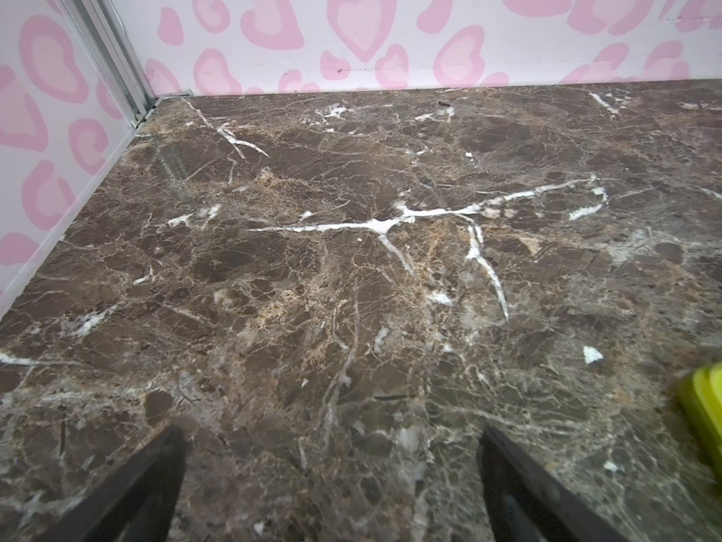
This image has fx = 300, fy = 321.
What's the distance from my viewpoint to point (248,153)?
(1) 13 cm
(2) 28 cm
(3) 121 cm
(4) 58 cm
2
Which of these two is further from the camera: point (269,318), point (457,155)?
(1) point (457,155)
(2) point (269,318)
1
What's the distance to point (550,132) from the camera position?
(1) 42 cm
(2) 59 cm
(3) 30 cm
(4) 21 cm
3
